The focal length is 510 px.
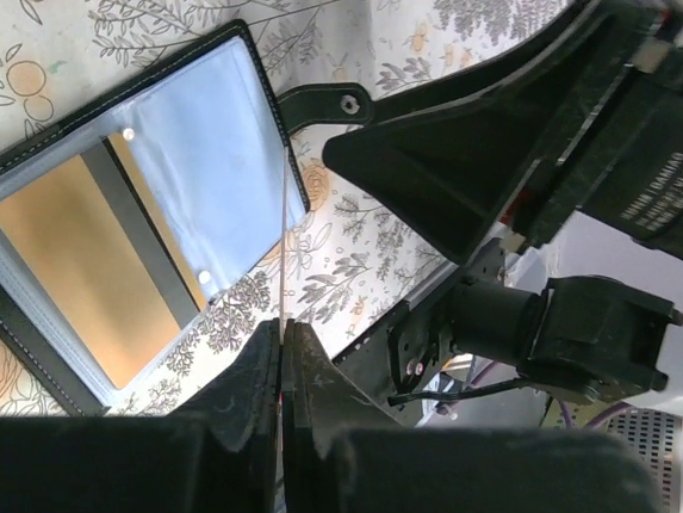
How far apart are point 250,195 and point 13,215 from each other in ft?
0.354

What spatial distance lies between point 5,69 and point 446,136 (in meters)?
0.156

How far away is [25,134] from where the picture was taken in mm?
165

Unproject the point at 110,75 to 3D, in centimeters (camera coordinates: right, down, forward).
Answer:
(-8.7, -6.8, 18.6)

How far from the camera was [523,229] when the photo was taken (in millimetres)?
214

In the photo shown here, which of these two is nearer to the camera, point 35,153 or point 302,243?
point 35,153

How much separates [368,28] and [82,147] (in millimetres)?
198

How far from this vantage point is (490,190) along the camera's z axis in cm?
20.4

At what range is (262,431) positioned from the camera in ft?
0.229

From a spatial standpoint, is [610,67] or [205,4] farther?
[205,4]

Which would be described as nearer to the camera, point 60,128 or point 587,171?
point 60,128

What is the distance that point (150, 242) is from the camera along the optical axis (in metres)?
0.198

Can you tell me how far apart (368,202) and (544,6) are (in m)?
0.340

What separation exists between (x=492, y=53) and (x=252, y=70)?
0.969 ft

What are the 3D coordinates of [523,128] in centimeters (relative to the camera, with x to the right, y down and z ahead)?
(6.4, -4.5, 18.9)

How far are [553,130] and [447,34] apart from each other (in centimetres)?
23.7

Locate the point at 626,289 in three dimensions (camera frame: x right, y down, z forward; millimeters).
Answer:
(195, 23, 370)

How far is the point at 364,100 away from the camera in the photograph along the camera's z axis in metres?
0.247

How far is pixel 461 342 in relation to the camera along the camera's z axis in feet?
1.431

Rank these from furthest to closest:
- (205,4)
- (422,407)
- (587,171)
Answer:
(422,407) > (205,4) > (587,171)

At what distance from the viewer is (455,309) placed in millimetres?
432

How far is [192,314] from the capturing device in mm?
220

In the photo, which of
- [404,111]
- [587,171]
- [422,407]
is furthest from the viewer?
[422,407]
